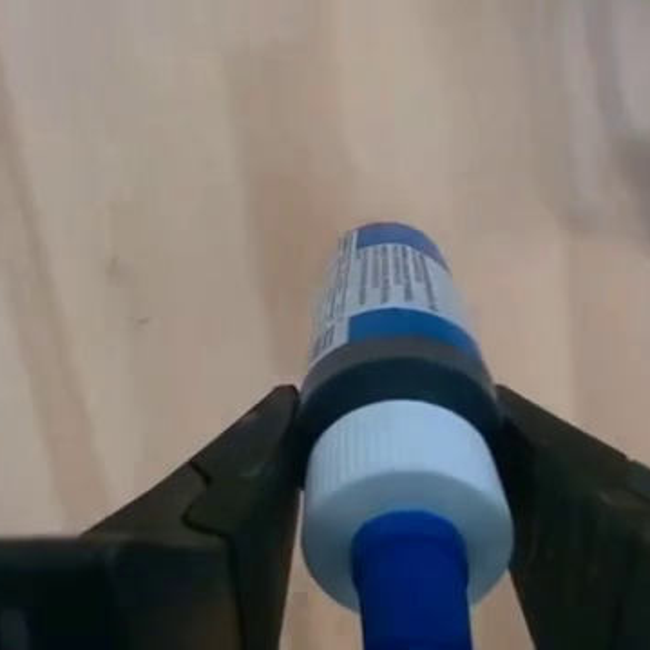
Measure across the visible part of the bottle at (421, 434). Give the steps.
Actual size ≈ 2.8 cm
Endpoints: (307, 438), (495, 433)
Size in pixels = √((495 − 307)² + (438 − 433)²) = 188 px
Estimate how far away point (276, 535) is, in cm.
7.4
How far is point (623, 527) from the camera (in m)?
0.06
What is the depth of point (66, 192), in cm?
26.7
